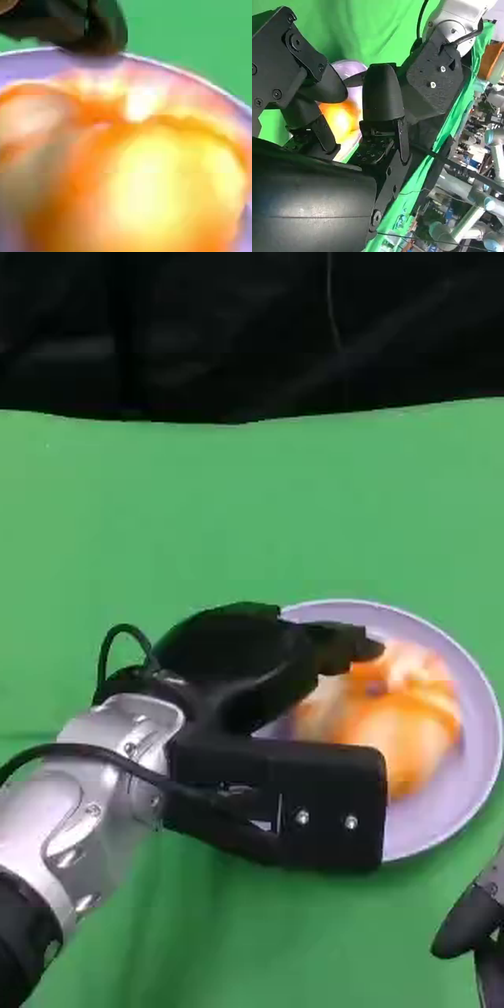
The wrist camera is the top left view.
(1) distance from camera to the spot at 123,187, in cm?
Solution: 15.7cm
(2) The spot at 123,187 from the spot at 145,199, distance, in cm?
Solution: 0.8cm
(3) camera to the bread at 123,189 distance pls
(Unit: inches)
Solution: 6.2in
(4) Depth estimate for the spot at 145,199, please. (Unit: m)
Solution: 0.157m
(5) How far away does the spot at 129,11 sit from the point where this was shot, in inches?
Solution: 15.0in
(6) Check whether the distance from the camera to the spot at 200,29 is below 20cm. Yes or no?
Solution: no
